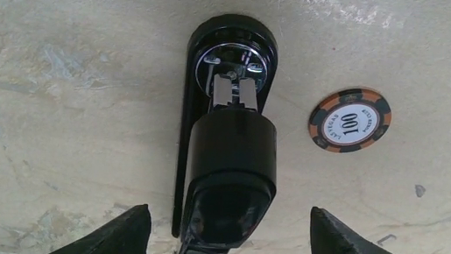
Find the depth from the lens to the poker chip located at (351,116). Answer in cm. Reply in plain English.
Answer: The distance between the lens and the poker chip located at (351,116) is 18.0 centimeters.
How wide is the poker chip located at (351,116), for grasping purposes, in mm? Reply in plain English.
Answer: The real width of the poker chip located at (351,116) is roughly 40 millimeters.
